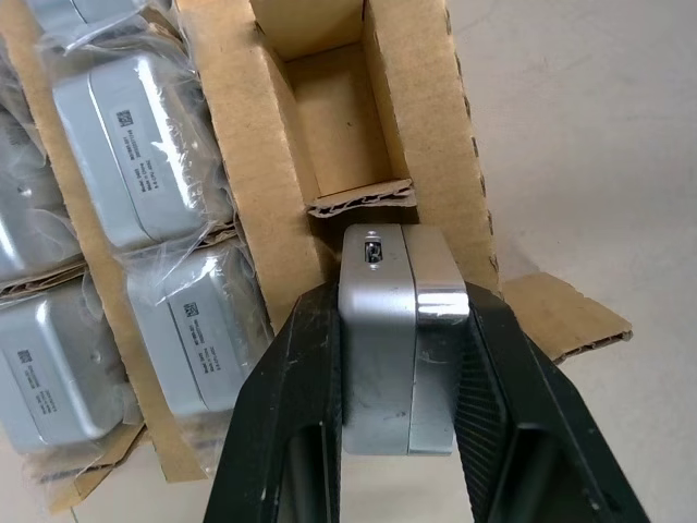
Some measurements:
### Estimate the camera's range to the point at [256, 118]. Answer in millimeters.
Approx. 98 millimeters.

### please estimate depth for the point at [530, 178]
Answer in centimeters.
Approx. 12.9 centimeters.

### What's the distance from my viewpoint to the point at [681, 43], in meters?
Approx. 0.121 meters.

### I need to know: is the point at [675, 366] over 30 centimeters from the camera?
Nope.

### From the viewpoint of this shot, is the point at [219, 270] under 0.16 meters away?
Yep.

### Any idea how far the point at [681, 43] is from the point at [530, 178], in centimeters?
Approx. 5.5 centimeters.

